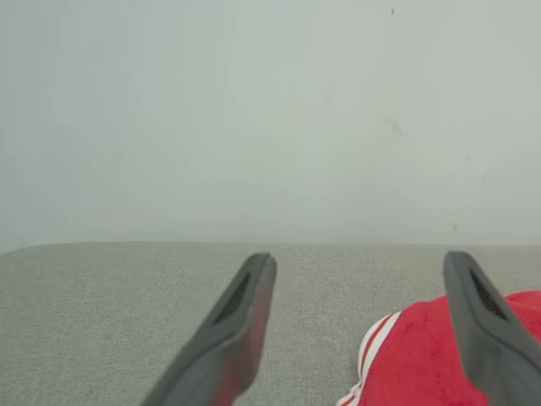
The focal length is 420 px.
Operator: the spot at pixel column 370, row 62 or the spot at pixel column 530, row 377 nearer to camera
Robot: the spot at pixel column 530, row 377
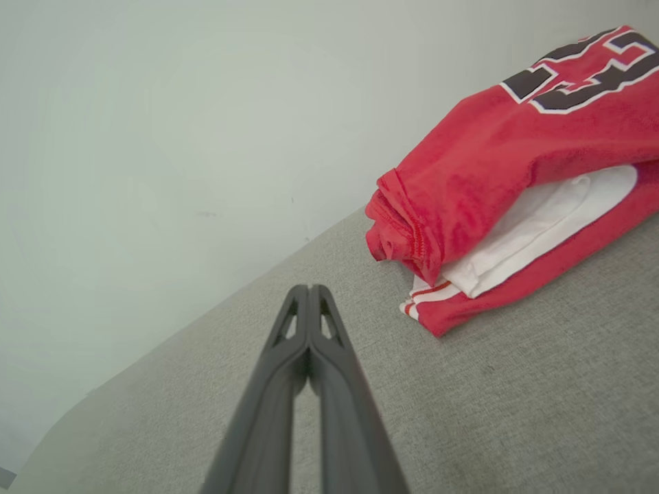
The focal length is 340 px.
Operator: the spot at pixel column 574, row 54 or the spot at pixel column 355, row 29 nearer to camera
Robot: the spot at pixel column 574, row 54
